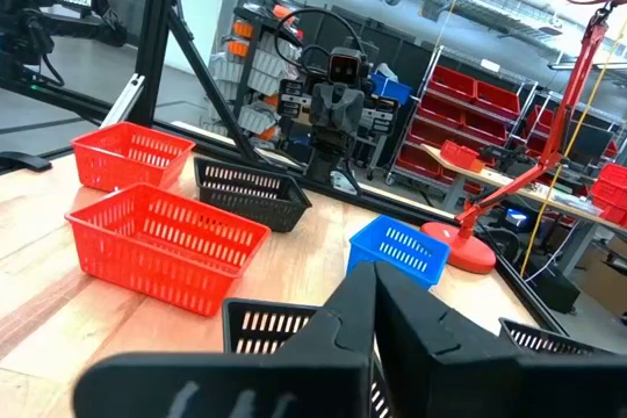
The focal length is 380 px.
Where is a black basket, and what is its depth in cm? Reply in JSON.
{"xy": [252, 199], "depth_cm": 48.4}
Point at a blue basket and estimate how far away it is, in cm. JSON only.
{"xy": [388, 242], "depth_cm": 57.6}
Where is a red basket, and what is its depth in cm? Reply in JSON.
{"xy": [172, 267], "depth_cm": 30.6}
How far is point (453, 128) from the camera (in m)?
4.305
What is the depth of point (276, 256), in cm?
47.3
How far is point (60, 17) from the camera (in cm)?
73.6
